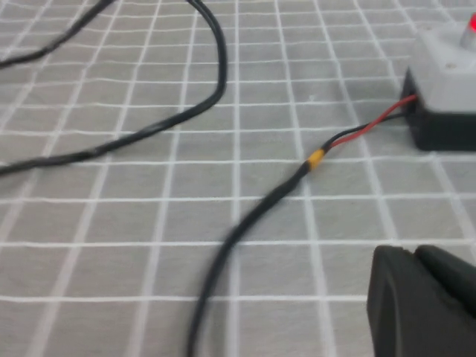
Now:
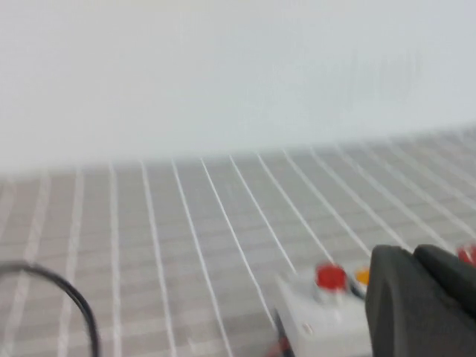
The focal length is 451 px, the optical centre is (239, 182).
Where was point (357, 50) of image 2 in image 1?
out of view
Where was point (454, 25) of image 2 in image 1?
out of view
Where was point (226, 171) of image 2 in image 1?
out of view
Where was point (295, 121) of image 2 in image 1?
out of view
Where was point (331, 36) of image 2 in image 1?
out of view
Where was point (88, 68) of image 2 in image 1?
out of view
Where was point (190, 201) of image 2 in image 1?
out of view
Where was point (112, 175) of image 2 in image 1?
out of view
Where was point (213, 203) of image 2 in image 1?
out of view
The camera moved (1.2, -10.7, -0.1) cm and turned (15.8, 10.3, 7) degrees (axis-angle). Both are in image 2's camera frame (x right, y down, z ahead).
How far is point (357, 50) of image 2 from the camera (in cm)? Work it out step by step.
Match in image 1: out of view, so can't triangulate
Estimated depth ≈ 66.2 cm
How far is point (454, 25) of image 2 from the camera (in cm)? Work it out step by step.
Match in image 1: out of view, so can't triangulate
Estimated depth ≈ 67.2 cm
